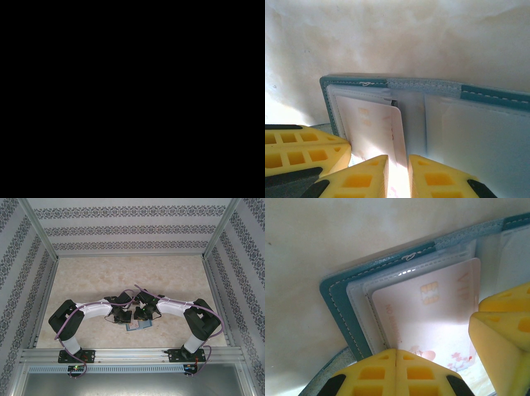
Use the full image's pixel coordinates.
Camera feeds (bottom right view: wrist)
What is the Euclidean distance from the gripper fingertips to the credit card near (430, 305)?
A) 162 millimeters
B) 98 millimeters
C) 60 millimeters
D) 36 millimeters
D
